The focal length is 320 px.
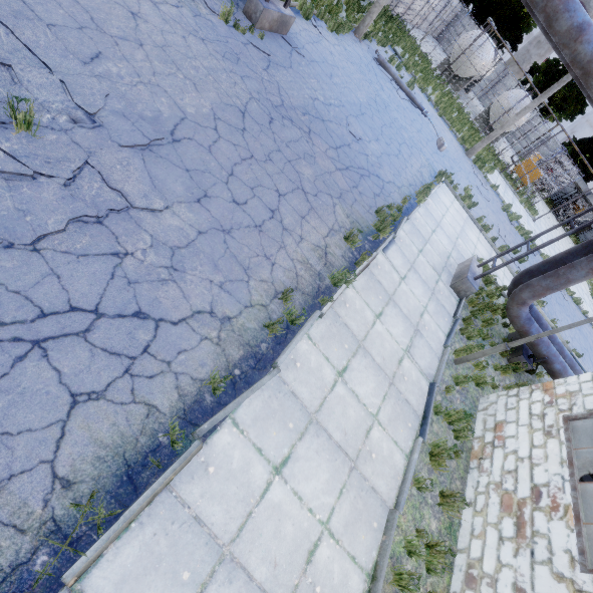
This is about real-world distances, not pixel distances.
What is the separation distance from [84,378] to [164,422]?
37.6 inches

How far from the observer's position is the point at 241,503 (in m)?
3.74

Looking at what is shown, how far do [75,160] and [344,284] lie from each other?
15.8 feet

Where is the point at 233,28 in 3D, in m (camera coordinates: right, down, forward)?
(-1.69, -7.22, 8.93)

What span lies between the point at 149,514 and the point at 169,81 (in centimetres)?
712

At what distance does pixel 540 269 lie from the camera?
964 cm

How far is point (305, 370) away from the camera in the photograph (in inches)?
205

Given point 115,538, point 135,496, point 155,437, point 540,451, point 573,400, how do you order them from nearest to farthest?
point 115,538
point 135,496
point 155,437
point 540,451
point 573,400

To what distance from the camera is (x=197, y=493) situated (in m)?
3.53

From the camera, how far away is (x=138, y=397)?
3.62 m

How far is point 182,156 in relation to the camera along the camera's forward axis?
5682 millimetres

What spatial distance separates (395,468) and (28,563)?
489 centimetres

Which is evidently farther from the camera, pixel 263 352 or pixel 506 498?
pixel 506 498

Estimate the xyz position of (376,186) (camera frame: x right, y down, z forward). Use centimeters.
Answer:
(253, -345, 1014)

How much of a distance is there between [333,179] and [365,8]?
18.5m

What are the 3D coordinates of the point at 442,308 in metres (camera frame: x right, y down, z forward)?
(4.25, 0.36, 9.21)

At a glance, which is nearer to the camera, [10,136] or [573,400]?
[10,136]

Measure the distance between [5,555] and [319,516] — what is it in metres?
3.26

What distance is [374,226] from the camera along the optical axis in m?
8.77

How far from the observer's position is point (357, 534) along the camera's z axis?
4449 millimetres

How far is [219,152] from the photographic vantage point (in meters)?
6.32

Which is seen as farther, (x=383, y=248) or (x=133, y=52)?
(x=383, y=248)

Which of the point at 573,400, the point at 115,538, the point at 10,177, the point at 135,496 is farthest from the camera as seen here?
the point at 573,400
